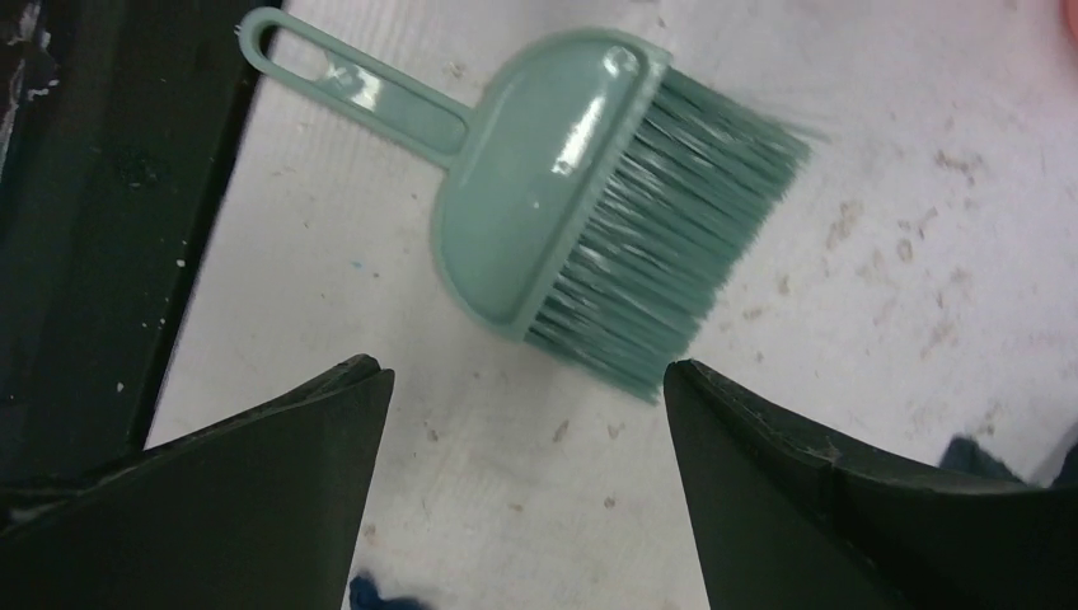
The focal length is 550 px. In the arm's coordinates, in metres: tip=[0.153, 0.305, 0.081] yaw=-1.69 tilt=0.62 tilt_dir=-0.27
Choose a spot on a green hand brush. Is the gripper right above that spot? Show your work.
Green hand brush: at (619, 177)
Going straight down, the gripper lands at: (506, 303)
Gap right in the picture ≈ 0.044 m
Gap up in the picture ≈ 0.050 m
Picture right, in the arm's axes = (cos(yaw), sin(yaw)) = (cos(-1.69), sin(-1.69)) = (-0.119, -0.993)
Picture up, in the arm's axes = (-sin(yaw), cos(yaw)) = (0.993, -0.119)
Move = gap right × picture right + gap up × picture up = 0.044 × (-0.119, -0.993) + 0.050 × (0.993, -0.119) = (0.044, -0.050) m
New position = tip + move = (0.153, 0.305) + (0.044, -0.050) = (0.197, 0.255) m
Length of the move = √(0.044² + (-0.050)²) = 0.067 m
Lined up (within 0.02 m)? 0.067 ≥ 0.02, so no
